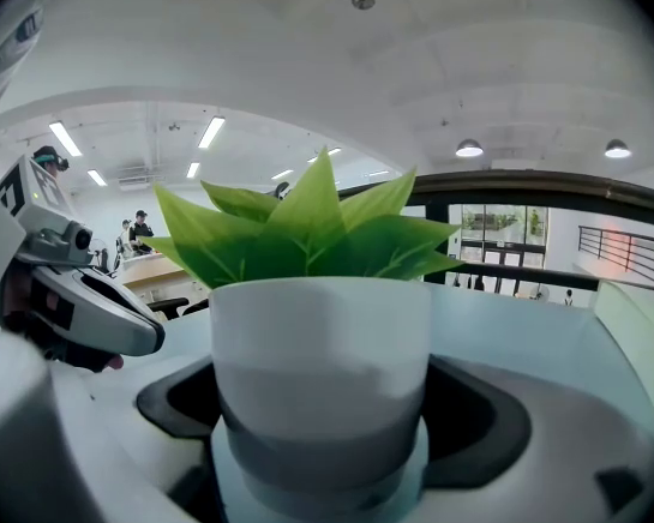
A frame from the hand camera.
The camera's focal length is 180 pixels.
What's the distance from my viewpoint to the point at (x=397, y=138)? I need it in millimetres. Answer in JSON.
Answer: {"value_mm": 3728}
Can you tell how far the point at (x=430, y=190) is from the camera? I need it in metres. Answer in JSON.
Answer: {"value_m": 0.421}
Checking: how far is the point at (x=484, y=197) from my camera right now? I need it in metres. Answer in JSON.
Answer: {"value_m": 0.344}
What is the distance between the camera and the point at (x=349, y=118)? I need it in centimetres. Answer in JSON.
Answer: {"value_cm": 248.5}
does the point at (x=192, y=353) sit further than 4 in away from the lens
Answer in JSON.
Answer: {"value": true}
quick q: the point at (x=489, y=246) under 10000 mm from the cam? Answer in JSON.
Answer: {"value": true}
